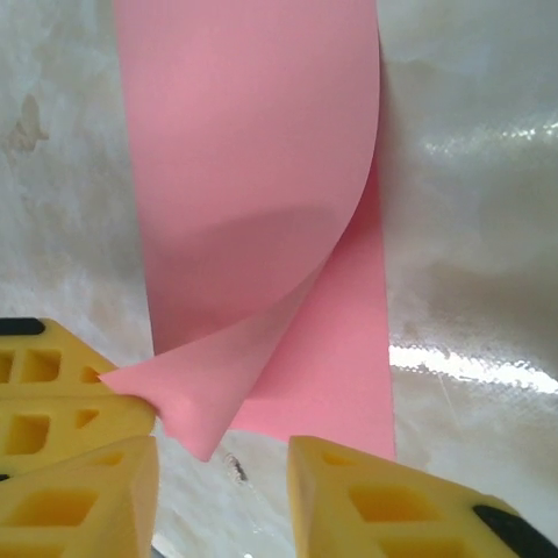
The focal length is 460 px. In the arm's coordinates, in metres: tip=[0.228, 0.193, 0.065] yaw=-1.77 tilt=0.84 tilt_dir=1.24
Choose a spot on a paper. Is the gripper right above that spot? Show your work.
Paper: pixel (252, 98)
Where the gripper would land: (373, 361)
Gap right in the picture ~ -0.046 m
Gap up in the picture ~ 0.071 m
Picture right, in the arm's axes = (cos(yaw), sin(yaw)) = (cos(-1.77), sin(-1.77)) = (-0.198, -0.980)
Picture up, in the arm's axes = (-sin(yaw), cos(yaw)) = (0.980, -0.198)
Move = gap right * picture right + gap up * picture up = -0.046 * (-0.198, -0.980) + 0.071 * (0.980, -0.198) = (0.079, 0.031) m
Target = tip + move = (0.228, 0.193) + (0.079, 0.031) = (0.307, 0.224) m
Length of the move = sqrt(0.079**2 + 0.031**2) = 0.085 m
Lined up (within 0.02 m)? 0.085 >= 0.02, so no
